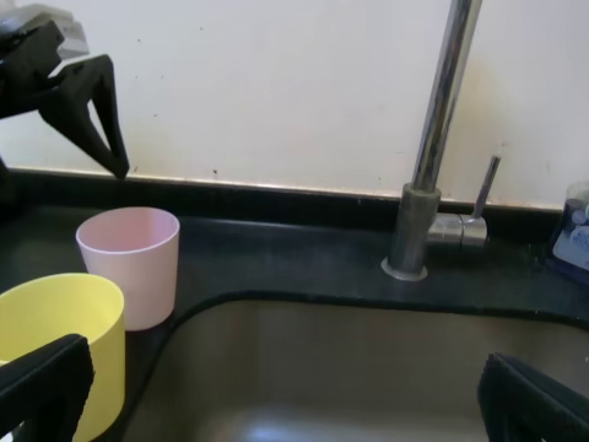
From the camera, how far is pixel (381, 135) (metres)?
0.501 m
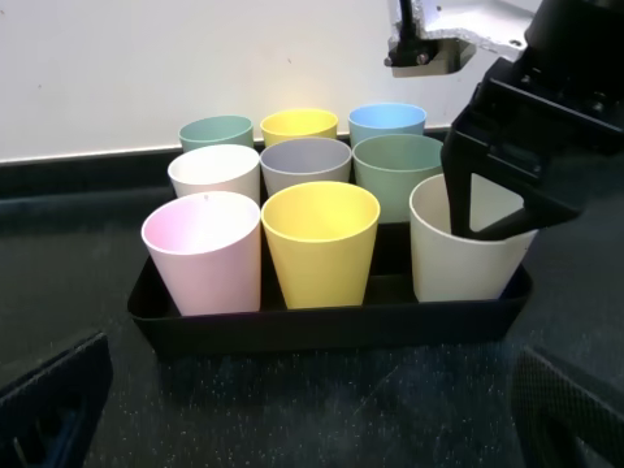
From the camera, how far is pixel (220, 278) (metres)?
0.263 m
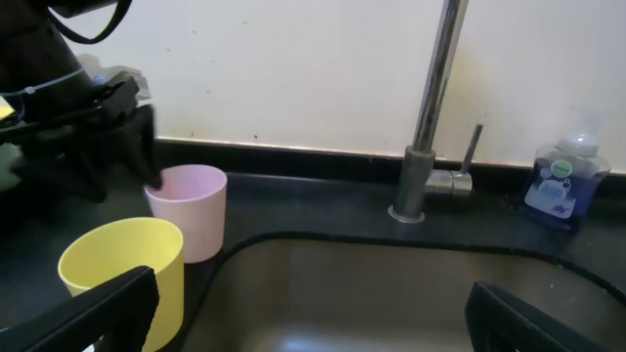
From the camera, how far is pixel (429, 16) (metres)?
0.442 m
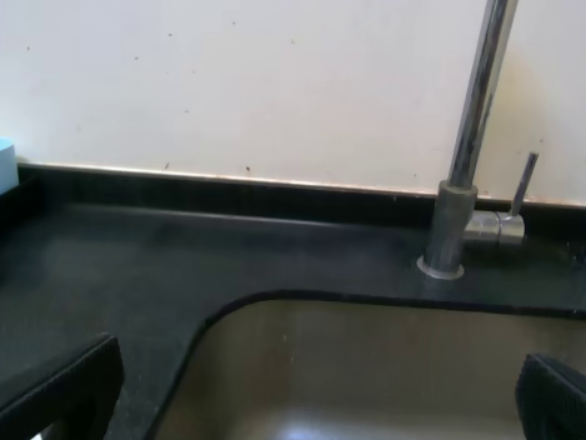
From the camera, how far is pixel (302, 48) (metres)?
0.469 m
